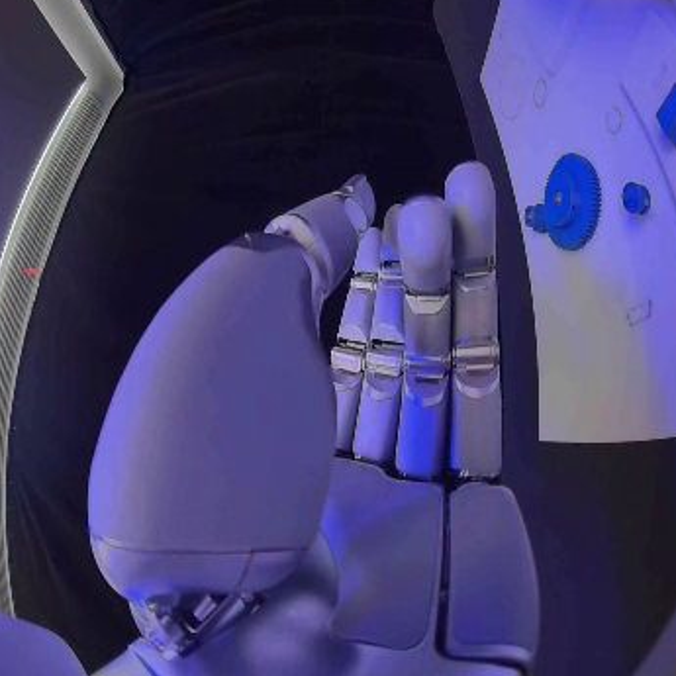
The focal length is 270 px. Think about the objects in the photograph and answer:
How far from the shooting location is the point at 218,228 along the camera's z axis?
72.3 cm

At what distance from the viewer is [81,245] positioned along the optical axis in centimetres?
78.9

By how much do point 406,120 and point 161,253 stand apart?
2.858 ft

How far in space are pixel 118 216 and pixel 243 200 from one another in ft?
1.97

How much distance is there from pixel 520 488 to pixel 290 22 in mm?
1384

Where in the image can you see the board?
[612, 322]

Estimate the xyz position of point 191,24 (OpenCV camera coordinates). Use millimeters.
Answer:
(-707, -1265, 817)

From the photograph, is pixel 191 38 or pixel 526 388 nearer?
pixel 526 388

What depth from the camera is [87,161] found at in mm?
873

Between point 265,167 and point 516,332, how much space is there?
2.476 ft

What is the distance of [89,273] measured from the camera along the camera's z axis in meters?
0.76

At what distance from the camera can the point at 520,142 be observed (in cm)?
22.4

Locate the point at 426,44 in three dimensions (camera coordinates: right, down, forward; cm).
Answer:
(36.9, -86.3, 73.2)

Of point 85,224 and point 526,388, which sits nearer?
point 526,388

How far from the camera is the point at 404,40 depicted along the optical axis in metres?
0.74

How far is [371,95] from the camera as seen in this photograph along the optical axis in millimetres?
729

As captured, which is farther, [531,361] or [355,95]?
[355,95]

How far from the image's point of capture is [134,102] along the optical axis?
0.90m
